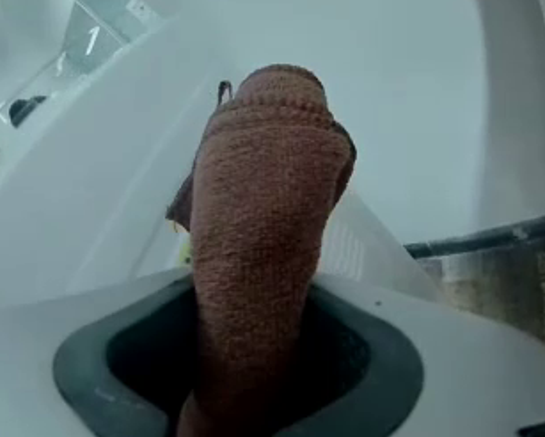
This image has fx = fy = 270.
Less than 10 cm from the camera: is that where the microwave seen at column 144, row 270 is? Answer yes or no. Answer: Not visible.
